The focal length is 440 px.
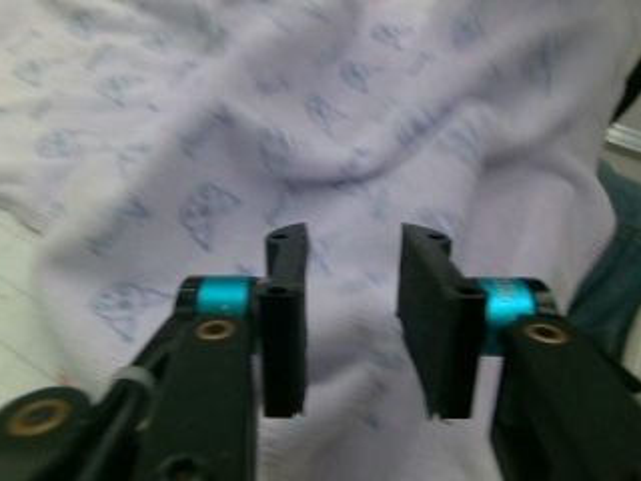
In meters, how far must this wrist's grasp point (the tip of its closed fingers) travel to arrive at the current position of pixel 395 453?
0.07

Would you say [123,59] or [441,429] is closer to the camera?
[441,429]

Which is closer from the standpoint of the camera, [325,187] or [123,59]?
[325,187]

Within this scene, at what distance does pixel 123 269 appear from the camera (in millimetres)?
182

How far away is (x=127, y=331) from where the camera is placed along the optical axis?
0.545 ft

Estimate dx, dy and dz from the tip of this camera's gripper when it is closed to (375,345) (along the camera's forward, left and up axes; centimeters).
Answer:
(3.7, -1.1, -2.9)

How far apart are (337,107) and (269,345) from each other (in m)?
0.18

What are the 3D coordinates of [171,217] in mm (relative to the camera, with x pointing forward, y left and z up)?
(189, 65, 10)

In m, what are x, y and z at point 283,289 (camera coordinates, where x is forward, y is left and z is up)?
(0.077, 0.007, -0.009)

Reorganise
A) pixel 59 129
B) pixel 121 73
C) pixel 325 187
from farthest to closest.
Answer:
pixel 121 73 > pixel 59 129 > pixel 325 187

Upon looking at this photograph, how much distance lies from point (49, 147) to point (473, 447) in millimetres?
247

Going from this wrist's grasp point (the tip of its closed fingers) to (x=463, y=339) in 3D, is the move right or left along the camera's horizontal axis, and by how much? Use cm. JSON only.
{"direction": "right", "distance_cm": 1.8}

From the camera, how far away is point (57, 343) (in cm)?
17.0

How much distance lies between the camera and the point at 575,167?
22.2 centimetres

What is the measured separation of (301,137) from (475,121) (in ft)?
0.28

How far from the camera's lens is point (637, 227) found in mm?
317

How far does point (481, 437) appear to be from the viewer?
151mm

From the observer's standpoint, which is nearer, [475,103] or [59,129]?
[475,103]

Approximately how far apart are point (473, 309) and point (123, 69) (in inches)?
10.81

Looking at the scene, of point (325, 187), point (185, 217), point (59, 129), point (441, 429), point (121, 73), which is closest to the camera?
point (441, 429)

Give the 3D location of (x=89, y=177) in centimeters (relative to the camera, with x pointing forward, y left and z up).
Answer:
(19.0, 10.3, 2.8)

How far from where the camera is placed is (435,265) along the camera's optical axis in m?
0.09

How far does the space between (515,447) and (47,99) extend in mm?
292

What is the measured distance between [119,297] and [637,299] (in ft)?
1.01

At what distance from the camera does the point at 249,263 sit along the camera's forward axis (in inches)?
7.65

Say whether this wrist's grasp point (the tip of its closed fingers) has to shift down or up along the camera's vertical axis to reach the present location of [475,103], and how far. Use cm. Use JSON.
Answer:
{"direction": "up", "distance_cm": 7.6}

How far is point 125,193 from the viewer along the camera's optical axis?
0.592 feet
